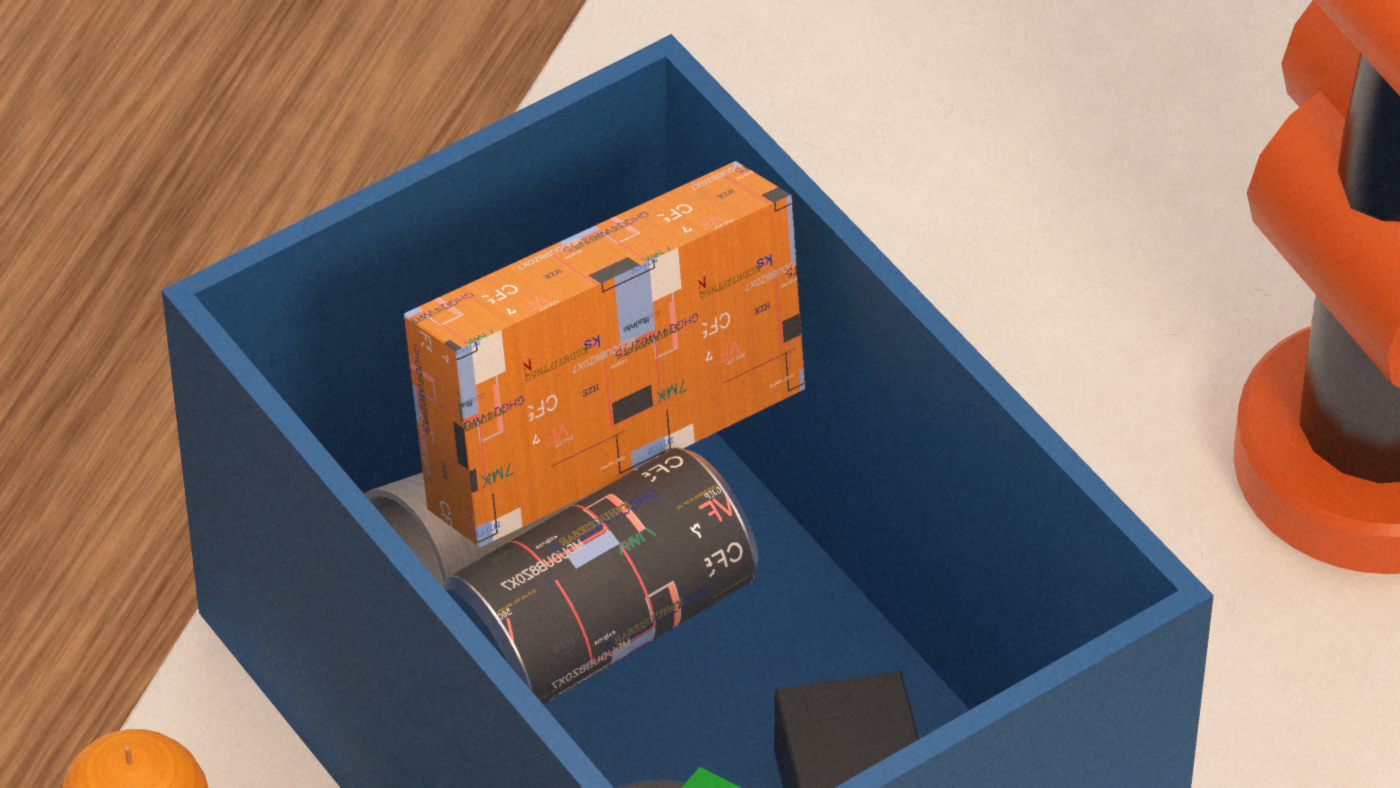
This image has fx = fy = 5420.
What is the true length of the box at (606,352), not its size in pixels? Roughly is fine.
0.2 m
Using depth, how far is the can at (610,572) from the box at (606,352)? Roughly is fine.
0.1 m
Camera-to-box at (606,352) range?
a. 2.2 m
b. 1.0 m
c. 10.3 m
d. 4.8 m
a
